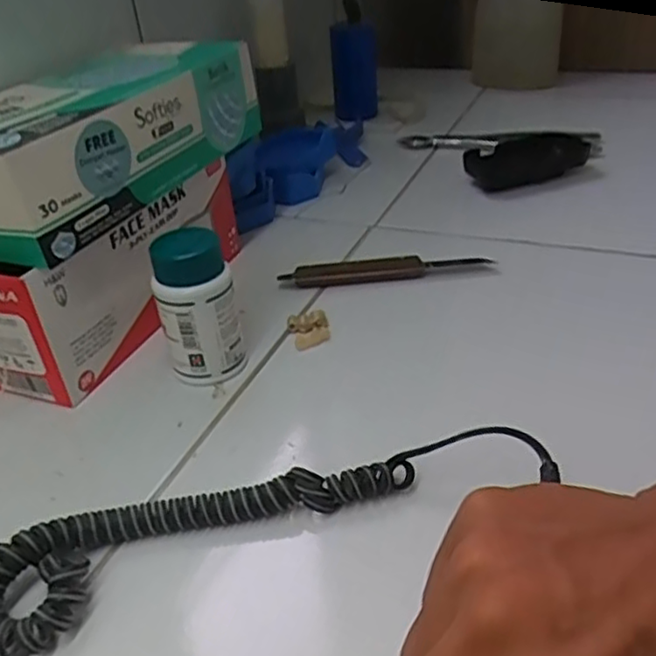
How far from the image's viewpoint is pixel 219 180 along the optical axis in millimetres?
485

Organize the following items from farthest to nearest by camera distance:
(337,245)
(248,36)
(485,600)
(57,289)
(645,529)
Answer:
(248,36) → (337,245) → (57,289) → (645,529) → (485,600)

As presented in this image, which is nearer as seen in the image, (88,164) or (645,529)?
(645,529)

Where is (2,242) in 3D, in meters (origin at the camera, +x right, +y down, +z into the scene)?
(-0.166, -0.043, 0.339)

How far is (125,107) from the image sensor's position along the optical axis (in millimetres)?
361

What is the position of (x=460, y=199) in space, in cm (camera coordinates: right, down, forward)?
(11.7, -11.3, 58.8)

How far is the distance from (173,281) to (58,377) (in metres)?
0.09

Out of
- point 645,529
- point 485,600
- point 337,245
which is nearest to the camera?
point 485,600

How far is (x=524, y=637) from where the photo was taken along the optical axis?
0.563ft

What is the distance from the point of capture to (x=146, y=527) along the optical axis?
29.6 cm

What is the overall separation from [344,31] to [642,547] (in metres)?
0.66

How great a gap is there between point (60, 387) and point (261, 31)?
16.38 inches

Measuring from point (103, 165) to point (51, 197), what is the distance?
0.124ft

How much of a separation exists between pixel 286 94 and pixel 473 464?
0.48 metres

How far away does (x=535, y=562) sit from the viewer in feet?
0.62

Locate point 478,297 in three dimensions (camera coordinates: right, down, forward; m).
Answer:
(0.105, -0.021, 0.464)

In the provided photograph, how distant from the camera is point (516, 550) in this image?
196 mm

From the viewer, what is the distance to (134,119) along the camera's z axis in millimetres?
367

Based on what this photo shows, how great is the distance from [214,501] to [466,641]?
149mm

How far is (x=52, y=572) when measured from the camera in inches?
10.59

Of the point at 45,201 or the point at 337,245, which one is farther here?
the point at 337,245

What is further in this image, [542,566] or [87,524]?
[87,524]

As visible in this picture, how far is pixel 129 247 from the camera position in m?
0.40
